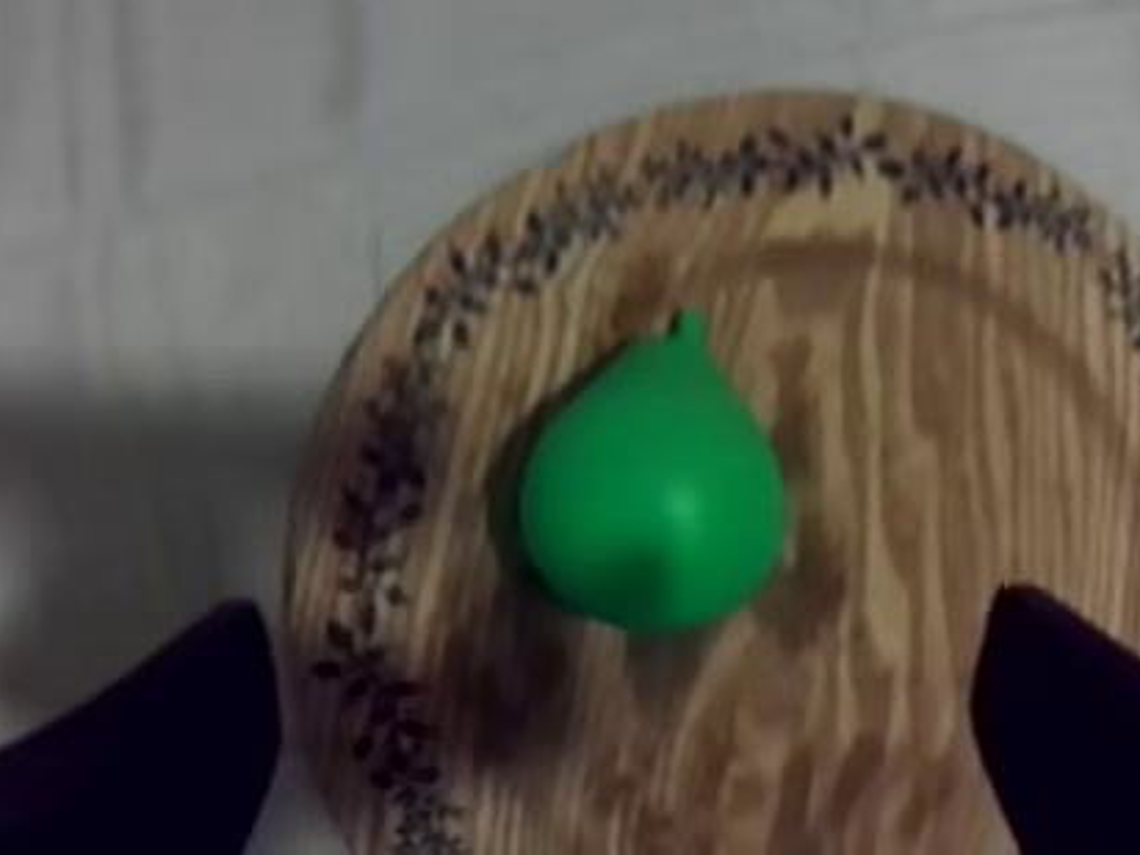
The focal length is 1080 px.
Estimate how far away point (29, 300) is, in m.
0.326
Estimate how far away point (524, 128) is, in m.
0.361
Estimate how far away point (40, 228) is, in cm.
33.2
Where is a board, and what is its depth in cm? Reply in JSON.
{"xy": [975, 369], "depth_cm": 34.6}
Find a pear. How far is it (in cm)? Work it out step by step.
Location: (648, 488)
Opposite edges: (586, 385), (714, 621)
Size in the image = √((714 − 586)² + (621 − 385)²) = 268 px
Real size ≈ 7.7 cm
Depth = focal length × real size / size in the image = 1080 × 7.7 / 268 = 31.0 cm
